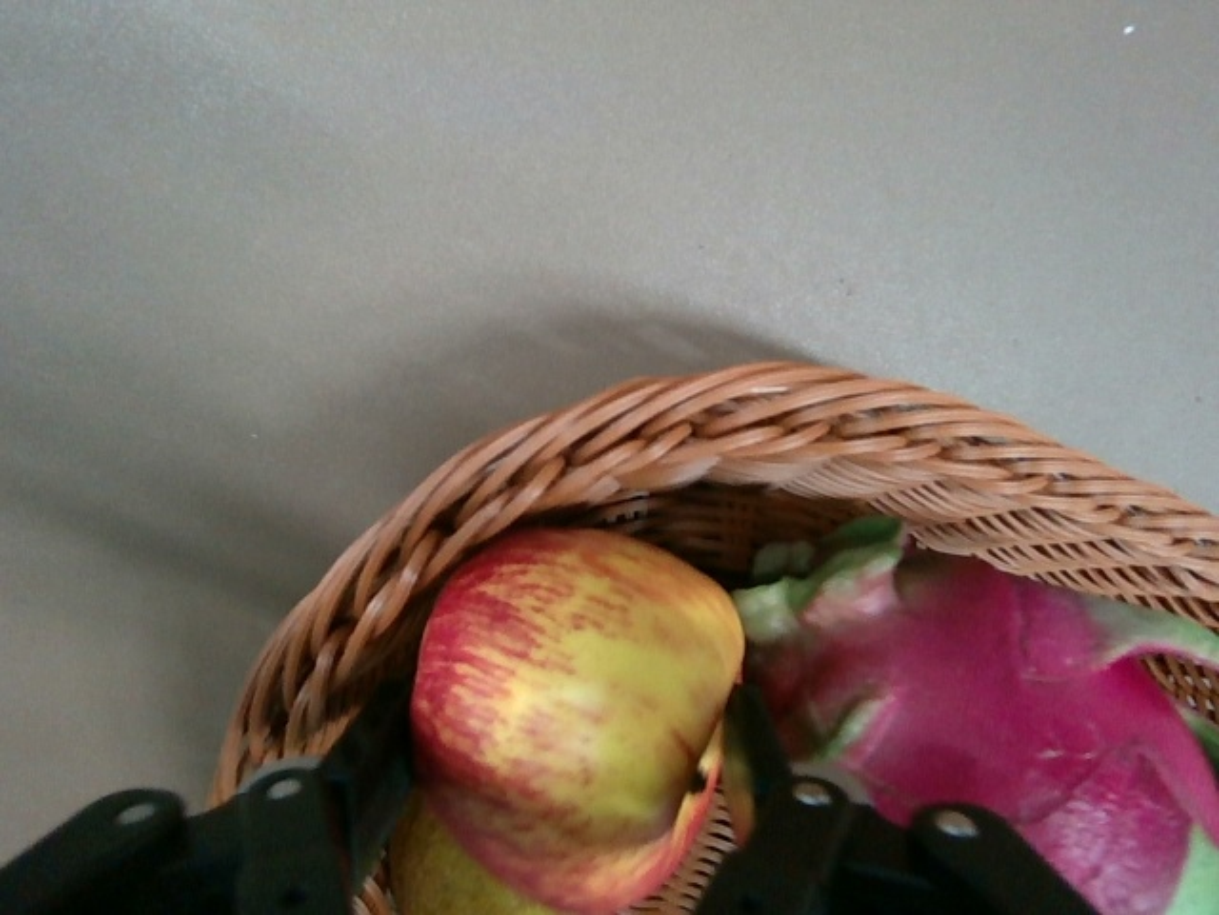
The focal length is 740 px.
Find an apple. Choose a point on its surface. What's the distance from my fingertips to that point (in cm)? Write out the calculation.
Where the fingertips would meet: pixel (569, 745), depth: about 16.4 cm
Apple: pixel (572, 715), depth: about 12.9 cm
Ahead = object depth - fingertip depth = 12.9 - 16.4 = -3.5 cm
Right of the fingertips: about 0.3 cm
Down from the fingertips: about -1.8 cm
Distance = sqrt(ahead^2 + right^2 + down^2) = sqrt((-3.5)^2 + 0.3^2 + (-1.8)^2) = 3.9 cm
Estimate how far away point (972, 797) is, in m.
0.147
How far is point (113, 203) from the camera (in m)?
0.175
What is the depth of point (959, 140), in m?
0.203
